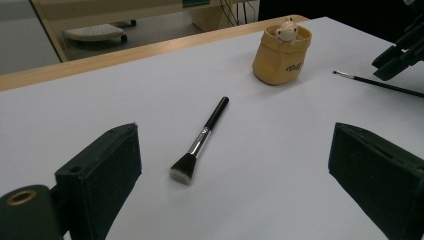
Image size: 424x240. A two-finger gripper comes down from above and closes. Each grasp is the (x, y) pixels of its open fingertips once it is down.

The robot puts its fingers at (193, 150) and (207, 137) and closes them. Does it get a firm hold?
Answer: No

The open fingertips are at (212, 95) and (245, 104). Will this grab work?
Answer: No

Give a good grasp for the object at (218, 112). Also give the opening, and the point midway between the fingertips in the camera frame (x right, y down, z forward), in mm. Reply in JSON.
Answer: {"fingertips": [[194, 130], [218, 137]], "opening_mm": 33, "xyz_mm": [-8, 17, 280]}

